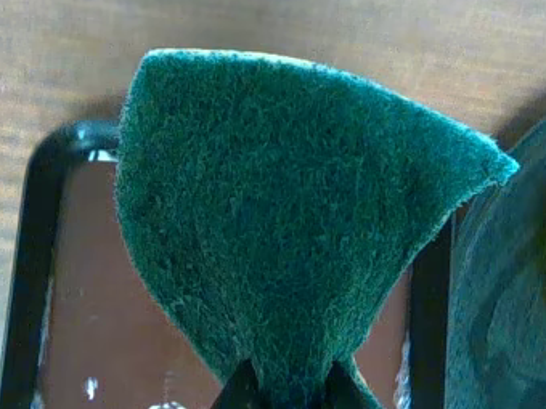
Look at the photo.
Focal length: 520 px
Q: Say the depth of the green scouring sponge located at [286, 220]. In millimeters, please.
A: 89
Q: Say the depth of the spot at [164, 355]. In millimeters, please.
A: 244
Q: Say the depth of the spot at [344, 105]. In millimeters, please.
A: 91
Q: Say the depth of the spot at [468, 275]. In millimeters, please.
A: 275
Q: Say the depth of the spot at [23, 368]. In millimeters, please.
A: 220
